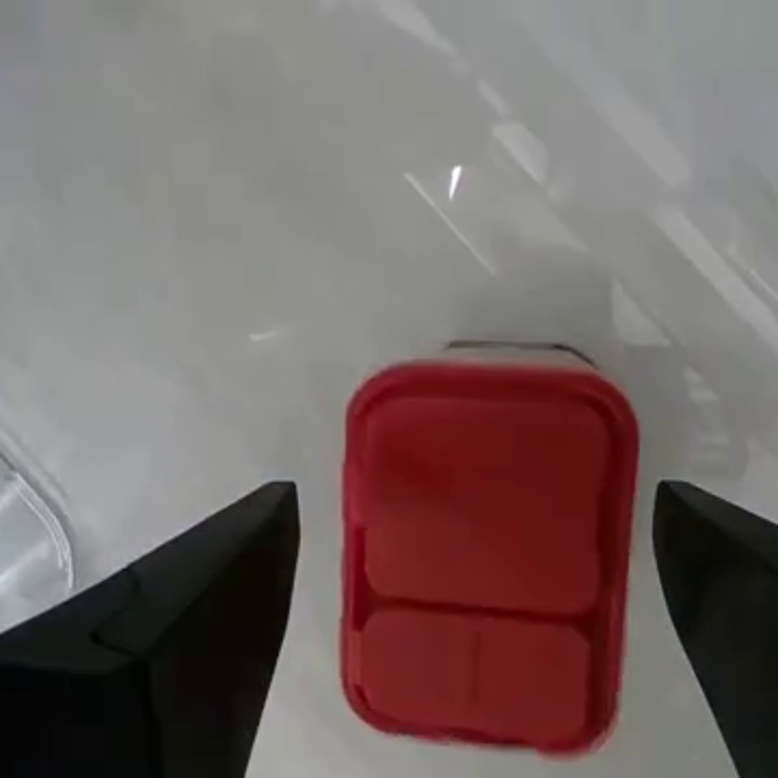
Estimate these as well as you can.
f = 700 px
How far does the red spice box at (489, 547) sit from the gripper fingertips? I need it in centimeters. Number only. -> 0.5
